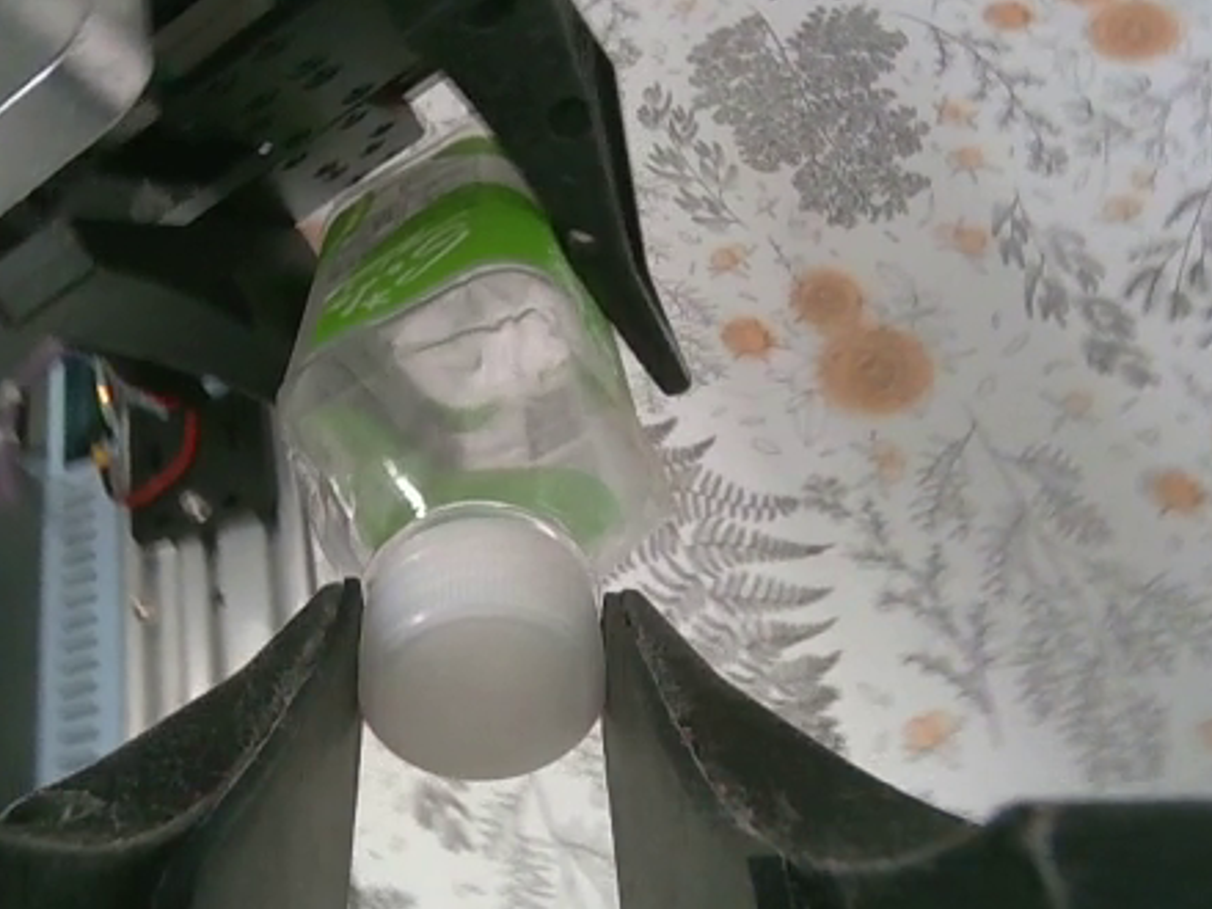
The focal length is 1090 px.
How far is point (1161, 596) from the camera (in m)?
0.386
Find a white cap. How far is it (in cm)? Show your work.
Pixel: (483, 637)
Edge pixels: (482, 508), (482, 778)
Span in pixels = 778 - 508 = 270 px
Real span ≈ 3.4 cm
Distance from the camera = focal length × real span / span in pixels = 1090 × 3.4 / 270 = 13.7 cm
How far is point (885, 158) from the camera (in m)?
0.505
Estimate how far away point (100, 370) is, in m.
0.553
